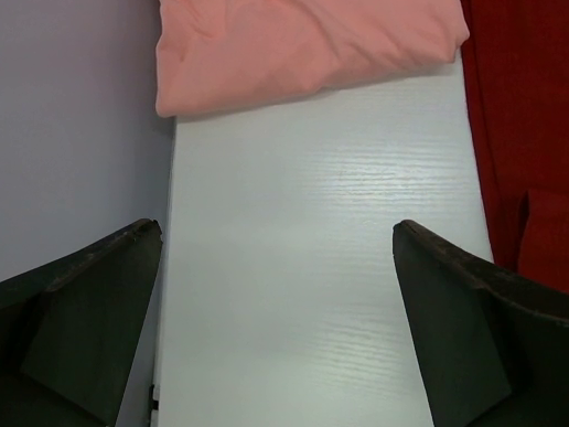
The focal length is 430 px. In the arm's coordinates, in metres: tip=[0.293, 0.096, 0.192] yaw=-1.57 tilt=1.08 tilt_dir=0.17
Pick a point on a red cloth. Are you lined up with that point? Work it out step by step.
Red cloth: at (553, 1)
Where the gripper would land if lowered straight down: (355, 238)
Offset right in the image ≈ 0.143 m
Offset up in the image ≈ 0.160 m
Image right, in the arm's axes = (cos(yaw), sin(yaw)) = (cos(-1.57), sin(-1.57)) = (0.001, -1.000)
Image up, in the arm's axes = (-sin(yaw), cos(yaw)) = (1.000, 0.001)
Move = offset right * image right + offset up * image up = 0.143 * (0.001, -1.000) + 0.160 * (1.000, 0.001) = (0.160, -0.143) m
Goal = tip + move = (0.293, 0.096) + (0.160, -0.143) = (0.453, -0.047) m
Distance to move = sqrt(0.160^2 + (-0.143)^2) = 0.215 m
Lined up (within 0.02 m)? 0.215 >= 0.02, so no
